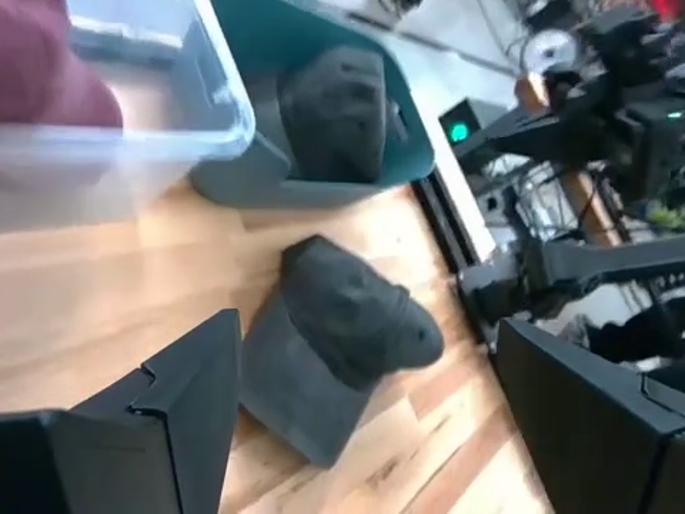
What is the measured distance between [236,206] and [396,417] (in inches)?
11.61

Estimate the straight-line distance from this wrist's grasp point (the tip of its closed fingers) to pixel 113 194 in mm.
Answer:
290

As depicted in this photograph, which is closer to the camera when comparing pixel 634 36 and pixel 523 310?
pixel 634 36

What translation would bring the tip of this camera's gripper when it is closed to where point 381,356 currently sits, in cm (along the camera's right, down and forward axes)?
(2.4, 7.4, 32.7)

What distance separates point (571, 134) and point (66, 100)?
0.373 meters

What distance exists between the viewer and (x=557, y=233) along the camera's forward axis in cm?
193.9

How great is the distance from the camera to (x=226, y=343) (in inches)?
3.47

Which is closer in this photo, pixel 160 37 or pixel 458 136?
pixel 160 37

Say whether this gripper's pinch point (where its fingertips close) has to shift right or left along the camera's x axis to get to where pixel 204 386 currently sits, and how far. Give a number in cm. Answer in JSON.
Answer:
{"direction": "left", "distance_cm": 3.6}

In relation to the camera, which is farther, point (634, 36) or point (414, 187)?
point (414, 187)

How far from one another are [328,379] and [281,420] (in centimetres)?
5.9

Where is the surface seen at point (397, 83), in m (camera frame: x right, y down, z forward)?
(0.069, -0.217, 0.578)

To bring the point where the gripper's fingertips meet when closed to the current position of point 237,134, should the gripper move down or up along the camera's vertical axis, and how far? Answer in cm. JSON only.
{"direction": "up", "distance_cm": 10.0}

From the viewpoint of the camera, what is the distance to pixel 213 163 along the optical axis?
406 mm

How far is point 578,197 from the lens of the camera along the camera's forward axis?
178.2 centimetres

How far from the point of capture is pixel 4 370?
0.306 metres

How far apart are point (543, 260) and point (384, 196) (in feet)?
0.790

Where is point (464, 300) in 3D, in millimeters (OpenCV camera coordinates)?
(190, 68, 712)

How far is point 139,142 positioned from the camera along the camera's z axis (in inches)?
9.78

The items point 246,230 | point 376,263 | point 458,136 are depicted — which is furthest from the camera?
point 458,136

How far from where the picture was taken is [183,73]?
1.258ft

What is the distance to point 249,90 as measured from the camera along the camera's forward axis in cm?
49.5

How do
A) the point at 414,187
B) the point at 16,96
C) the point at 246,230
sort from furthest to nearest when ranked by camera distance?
the point at 414,187
the point at 246,230
the point at 16,96

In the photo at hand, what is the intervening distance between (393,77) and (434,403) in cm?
41.4

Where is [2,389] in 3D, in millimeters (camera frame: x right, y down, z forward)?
(-220, 86, 301)

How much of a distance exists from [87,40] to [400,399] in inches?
18.56

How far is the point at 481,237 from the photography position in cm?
82.2
